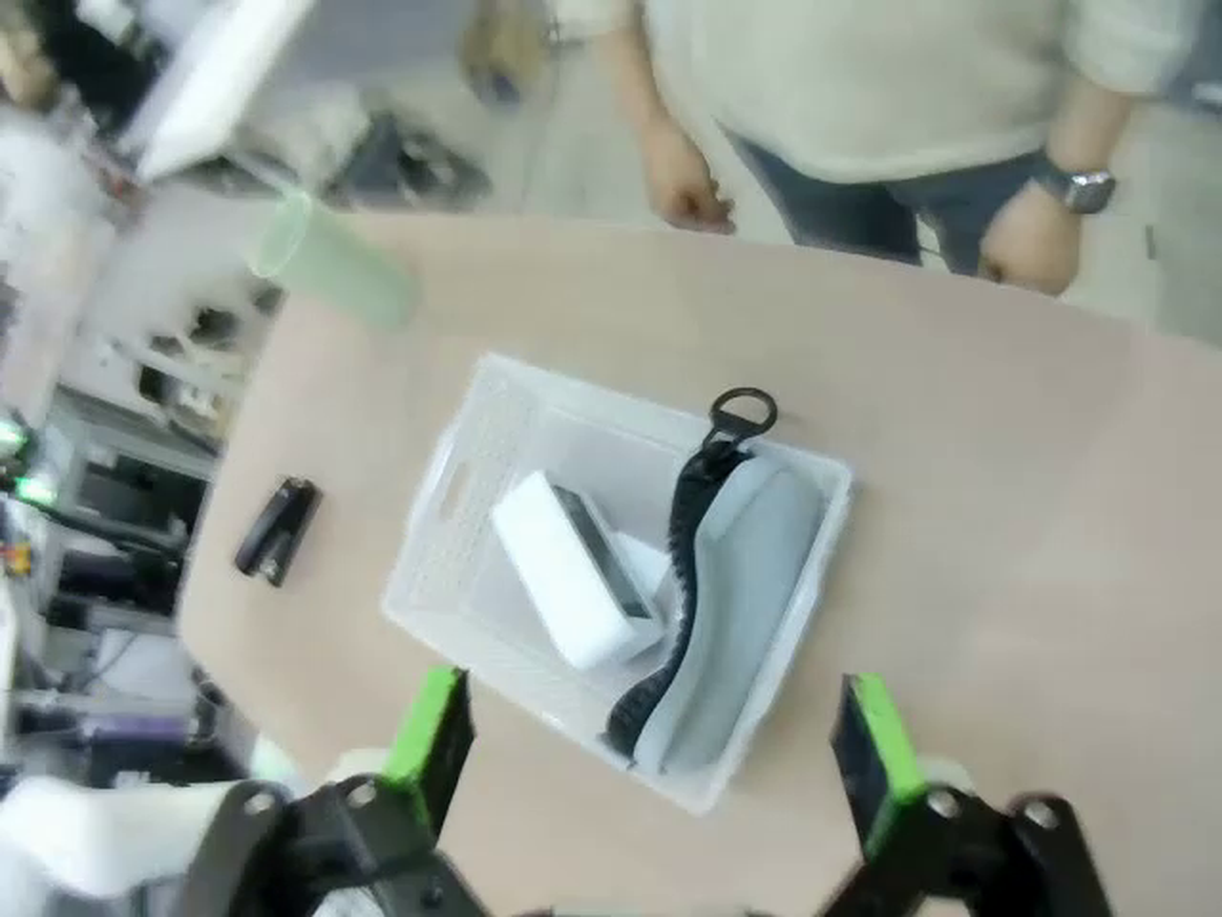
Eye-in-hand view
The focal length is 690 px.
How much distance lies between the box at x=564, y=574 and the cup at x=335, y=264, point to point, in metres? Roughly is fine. ~0.37 m.
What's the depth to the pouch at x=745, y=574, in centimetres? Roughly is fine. ~38 cm.
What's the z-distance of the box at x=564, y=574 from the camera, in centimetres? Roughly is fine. ~43 cm.
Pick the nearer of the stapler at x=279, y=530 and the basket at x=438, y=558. The basket.
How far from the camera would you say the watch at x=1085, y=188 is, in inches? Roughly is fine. ~15 in.
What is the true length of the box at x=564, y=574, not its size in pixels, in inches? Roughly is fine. ~5 in.
